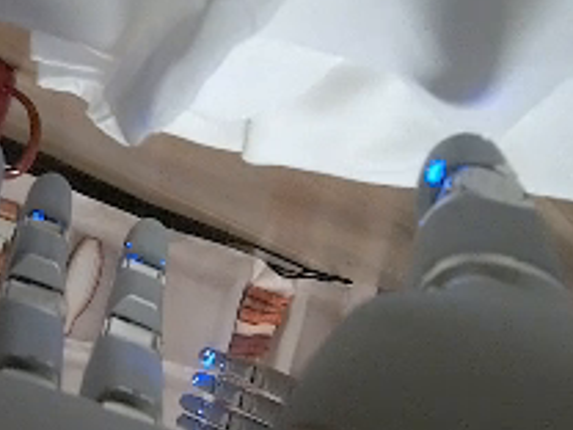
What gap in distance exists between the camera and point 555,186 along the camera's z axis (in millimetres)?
230

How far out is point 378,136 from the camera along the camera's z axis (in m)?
0.208

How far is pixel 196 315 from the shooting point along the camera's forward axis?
93.6 cm

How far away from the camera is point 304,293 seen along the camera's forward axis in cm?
113.1

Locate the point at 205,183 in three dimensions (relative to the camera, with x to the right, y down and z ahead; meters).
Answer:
(-0.079, -0.027, 0.571)

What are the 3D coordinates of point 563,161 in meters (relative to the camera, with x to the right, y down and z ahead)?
(0.081, -0.015, 0.216)

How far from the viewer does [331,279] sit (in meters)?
1.137

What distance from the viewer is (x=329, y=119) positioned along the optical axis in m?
0.204

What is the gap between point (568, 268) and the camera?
46.8 centimetres

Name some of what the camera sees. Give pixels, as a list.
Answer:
- white napkin (477,42)

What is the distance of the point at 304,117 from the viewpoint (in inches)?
8.05
